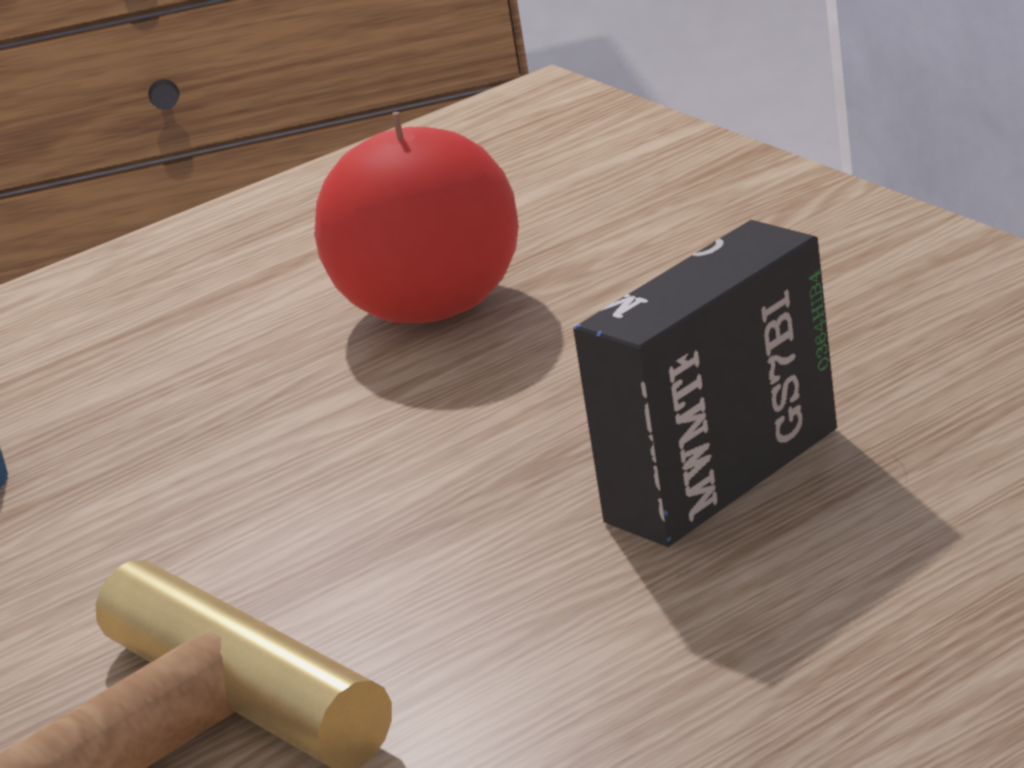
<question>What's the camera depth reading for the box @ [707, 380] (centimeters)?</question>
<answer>76.1 centimetres</answer>
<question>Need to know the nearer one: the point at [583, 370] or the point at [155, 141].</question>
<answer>the point at [583, 370]</answer>
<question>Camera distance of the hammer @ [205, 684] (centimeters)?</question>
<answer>70.5 centimetres</answer>
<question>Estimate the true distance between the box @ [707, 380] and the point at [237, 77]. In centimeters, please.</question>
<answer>151.9 centimetres</answer>
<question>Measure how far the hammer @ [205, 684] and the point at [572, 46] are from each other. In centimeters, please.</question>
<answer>247.9 centimetres</answer>
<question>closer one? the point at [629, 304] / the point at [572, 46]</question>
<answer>the point at [629, 304]</answer>
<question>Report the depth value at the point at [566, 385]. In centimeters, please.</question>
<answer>87.2 centimetres</answer>
